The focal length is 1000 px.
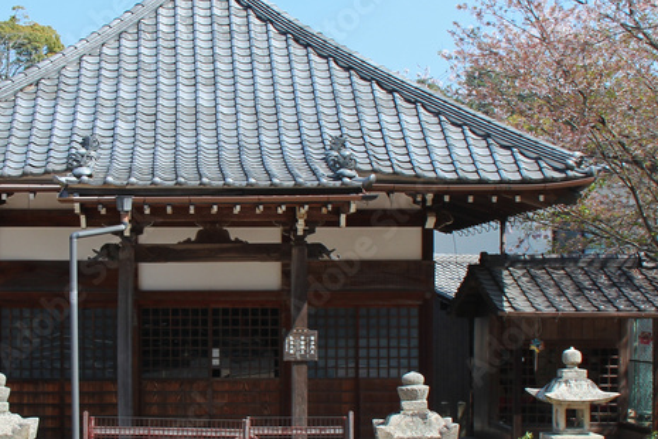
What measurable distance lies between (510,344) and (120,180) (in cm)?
589

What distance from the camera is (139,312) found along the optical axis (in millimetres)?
12386

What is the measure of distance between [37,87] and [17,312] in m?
2.98

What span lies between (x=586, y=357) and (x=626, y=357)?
0.49 m

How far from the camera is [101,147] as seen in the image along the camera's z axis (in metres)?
11.6

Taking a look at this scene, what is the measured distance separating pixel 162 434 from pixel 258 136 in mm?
4161

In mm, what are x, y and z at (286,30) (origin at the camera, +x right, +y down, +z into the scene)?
(-629, -2696, 14534)

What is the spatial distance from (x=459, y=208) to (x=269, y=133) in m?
2.91

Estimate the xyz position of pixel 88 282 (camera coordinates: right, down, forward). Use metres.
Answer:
(-2.97, 0.77, 12.07)

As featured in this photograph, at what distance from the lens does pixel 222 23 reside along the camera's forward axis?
14511mm

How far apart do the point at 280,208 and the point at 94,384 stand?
3417mm

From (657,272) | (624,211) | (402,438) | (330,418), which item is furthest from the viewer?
(624,211)

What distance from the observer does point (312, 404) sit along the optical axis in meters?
12.8

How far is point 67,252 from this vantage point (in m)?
12.1

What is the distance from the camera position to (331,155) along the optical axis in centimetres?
1132

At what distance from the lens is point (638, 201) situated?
1697 cm

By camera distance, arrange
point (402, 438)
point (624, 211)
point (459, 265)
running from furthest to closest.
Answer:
point (459, 265)
point (624, 211)
point (402, 438)

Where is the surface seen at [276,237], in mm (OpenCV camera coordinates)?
(-644, 216, 12163)

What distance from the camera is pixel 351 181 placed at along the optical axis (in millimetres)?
10834

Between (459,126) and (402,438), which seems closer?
(402,438)

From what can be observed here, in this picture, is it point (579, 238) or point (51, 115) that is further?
point (579, 238)

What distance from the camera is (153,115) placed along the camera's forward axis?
12.5 meters
